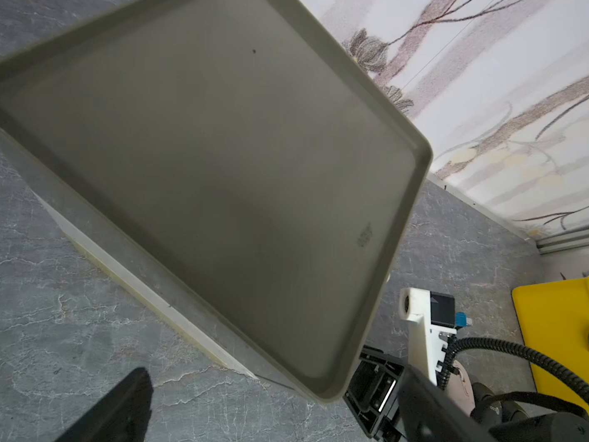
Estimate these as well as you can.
camera range to the spot at pixel (100,120): 12.0 cm
larger camera distance the spot at pixel (520,152) or the spot at pixel (179,10): the spot at pixel (520,152)
depth of the spot at pixel (460,277): 56.2 cm
the spot at pixel (575,259) vs the spot at pixel (297,45) farther: the spot at pixel (575,259)
